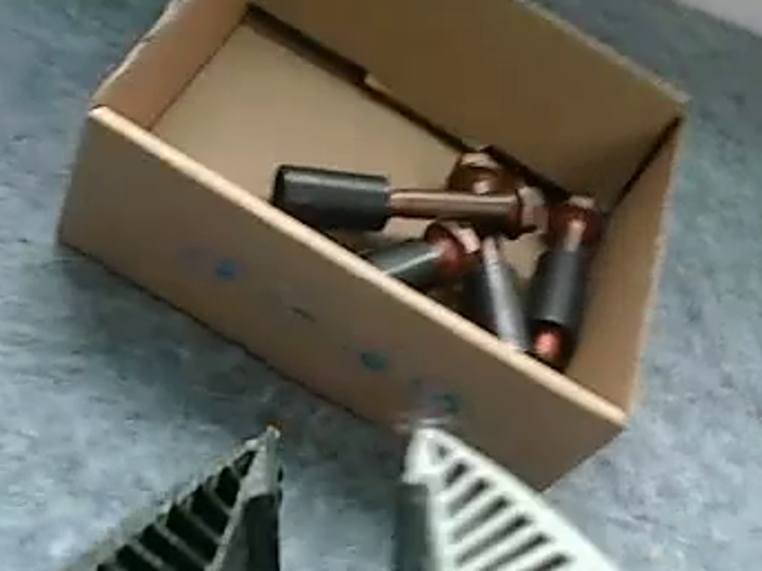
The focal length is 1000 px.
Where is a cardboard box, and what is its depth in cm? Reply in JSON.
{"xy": [325, 3], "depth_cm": 35.1}
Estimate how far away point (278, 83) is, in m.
0.344
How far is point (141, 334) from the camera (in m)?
0.269
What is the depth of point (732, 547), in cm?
30.6
